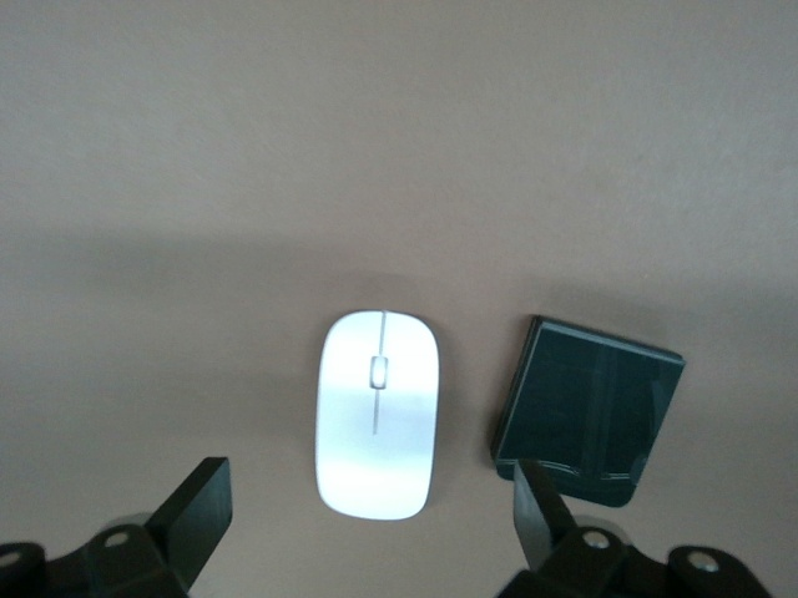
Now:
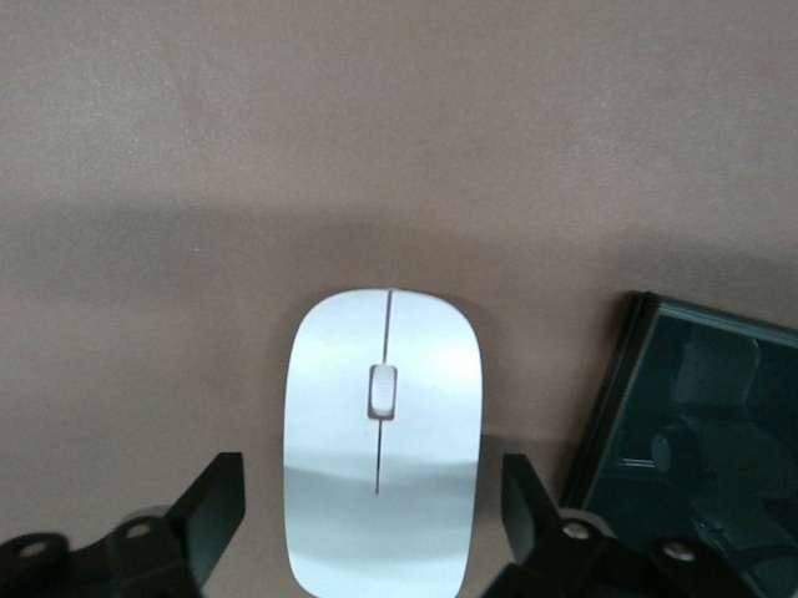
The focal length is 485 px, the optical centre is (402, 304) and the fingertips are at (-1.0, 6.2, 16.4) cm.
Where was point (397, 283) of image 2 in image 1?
[388, 307]
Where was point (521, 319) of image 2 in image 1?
[465, 330]
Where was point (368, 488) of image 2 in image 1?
[370, 430]
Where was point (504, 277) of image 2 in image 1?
[453, 304]
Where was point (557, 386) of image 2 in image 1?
[486, 373]
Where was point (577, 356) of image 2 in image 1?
[498, 354]
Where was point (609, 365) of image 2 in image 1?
[518, 360]
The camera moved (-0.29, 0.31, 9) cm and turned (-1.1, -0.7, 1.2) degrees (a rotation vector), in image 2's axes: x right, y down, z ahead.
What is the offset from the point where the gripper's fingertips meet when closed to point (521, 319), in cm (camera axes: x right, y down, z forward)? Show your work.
Match in image 1: (465, 330)
Lens distortion: small
Without the rotation = (465, 330) rotated by (1.1, 0.7, -1.2) degrees = (471, 319)
Parallax in x = 471 - 521 = -50 px
Pixels from centre = 471 - 402 = 69 px
Depth = (focal length × move right - pixels from centre × move ahead) / parallax = (485 × (-0.29) - 69 × 9) / (-50) = (-140.65 - 621) / (-50) = -761.65 / (-50) = 15.2 cm
Right of the camera = (x - centre x) × depth / focal length = (521 - 402) × 15.2 / 485 = 3.7 cm
Down from the camera = (y - centre y) × depth / focal length = (319 - 304) × 15.2 / 485 = 0.5 cm
From the fingertips = (right, down, depth) - fingertips = (3.7, 0.5, 15.2) - (-1.0, 6.2, 16.4) = (4.7, -5.7, -1.2) cm
Between the fingers? no
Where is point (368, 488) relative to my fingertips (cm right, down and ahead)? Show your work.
Match in image 1: (370, 430)
Lens distortion: small
Without the rotation = (370, 430) rotated by (1.1, 0.7, -1.2) degrees = (379, 421)
Parallax in y = 421 - 488 = -67 px
Pixels from centre = 421 - 304 = 117 px
Depth = (focal length × move down - pixels from centre × move ahead) / parallax = (485 × 0.31 - 117 × 9) / (-67) = (150.35 - 1053) / (-67) = -902.65 / (-67) = 13.5 cm
Right of the camera = (x - centre x) × depth / focal length = (368 - 402) × 13.5 / 485 = -0.9 cm
Down from the camera = (y - centre y) × depth / focal length = (488 - 304) × 13.5 / 485 = 5.1 cm
From the fingertips = (right, down, depth) - fingertips = (-0.9, 5.1, 13.5) - (-1.0, 6.2, 16.4) = (0.1, -1.1, -2.9) cm
Between the fingers? maybe
